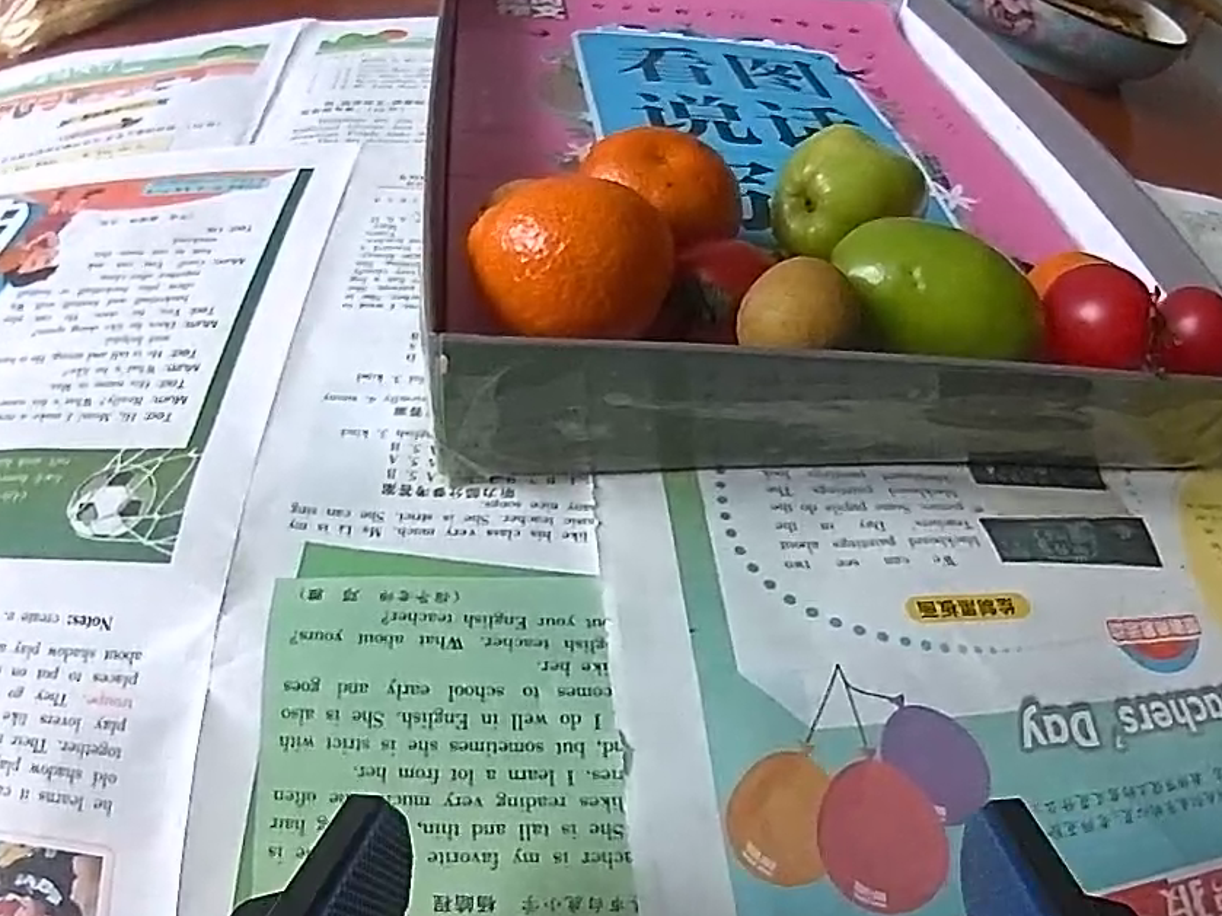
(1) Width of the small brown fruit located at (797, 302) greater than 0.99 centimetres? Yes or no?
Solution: yes
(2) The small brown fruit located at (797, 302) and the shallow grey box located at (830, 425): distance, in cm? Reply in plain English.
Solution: A straight line from the small brown fruit located at (797, 302) to the shallow grey box located at (830, 425) would be 3.1 centimetres long.
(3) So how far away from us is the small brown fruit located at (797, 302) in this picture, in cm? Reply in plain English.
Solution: The camera is separated from the small brown fruit located at (797, 302) by 17.5 centimetres.
